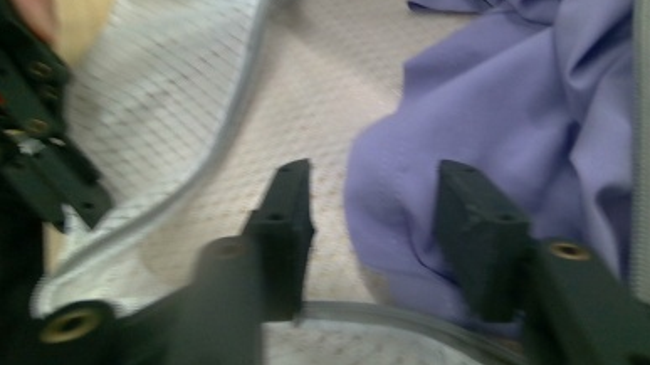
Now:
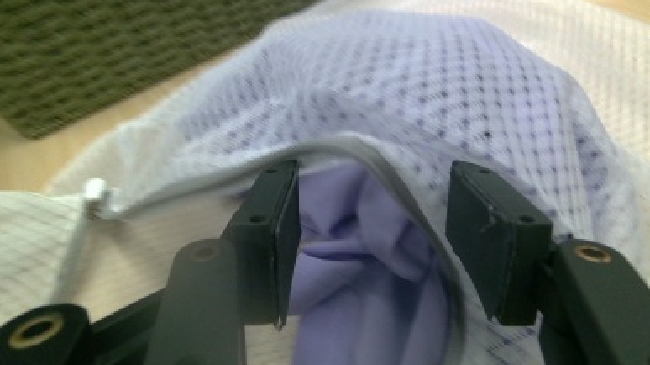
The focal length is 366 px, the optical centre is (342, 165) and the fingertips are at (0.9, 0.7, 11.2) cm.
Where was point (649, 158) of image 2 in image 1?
out of view
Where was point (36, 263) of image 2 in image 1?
[224, 46]
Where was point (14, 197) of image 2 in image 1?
out of view
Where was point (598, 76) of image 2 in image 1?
out of view
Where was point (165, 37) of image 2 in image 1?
out of view
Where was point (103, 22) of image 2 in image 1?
out of view
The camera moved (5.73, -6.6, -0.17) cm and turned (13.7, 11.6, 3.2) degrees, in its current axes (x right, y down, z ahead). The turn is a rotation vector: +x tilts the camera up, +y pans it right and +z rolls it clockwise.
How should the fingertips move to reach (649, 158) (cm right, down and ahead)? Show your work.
Same point in image 1: out of view, so can't triangulate
Estimated depth ≈ 19.4 cm
Right of the camera ≈ 16.5 cm
Down from the camera ≈ -0.4 cm
From the fingertips = (right, down, depth) - fingertips = (16.5, -0.4, 19.4) - (0.9, 0.7, 11.2) = (15.6, -1.1, 8.2) cm
Would closing now pinch that exact spot? no
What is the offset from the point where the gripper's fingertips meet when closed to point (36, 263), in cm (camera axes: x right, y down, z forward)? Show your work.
Same point in image 1: (224, 46)
Lens distortion: small
Corrected for the turn = (224, 46) rotated by (-13.7, -11.6, -3.2) degrees = (139, 140)
Parallax in y = 140 - 263 = -123 px
Pixels from centre = 140 - 165 = -25 px
Depth = (focal length × move down - pixels from centre × move ahead) / parallax = (366 × (-6.6) - (-25) × (-0.17)) / (-123) = (-2415.6 - 4.25) / (-123) = -2419.85 / (-123) = 19.7 cm
Right of the camera = (x - centre x) × depth / focal length = (36 - 342) × 19.7 / 366 = -16.5 cm
Down from the camera = (y - centre y) × depth / focal length = (263 - 165) × 19.7 / 366 = 5.3 cm
From the fingertips = (right, down, depth) - fingertips = (-16.5, 5.3, 19.7) - (0.9, 0.7, 11.2) = (-17.4, 4.6, 8.5) cm
Would closing now pinch that exact spot? no
